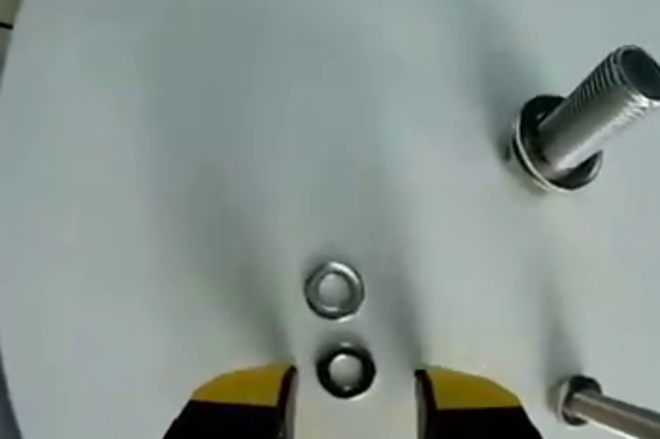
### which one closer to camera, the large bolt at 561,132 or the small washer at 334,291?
Looks like the large bolt.

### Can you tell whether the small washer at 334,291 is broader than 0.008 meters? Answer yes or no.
yes

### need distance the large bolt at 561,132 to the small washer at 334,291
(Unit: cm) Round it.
Around 9 centimeters.

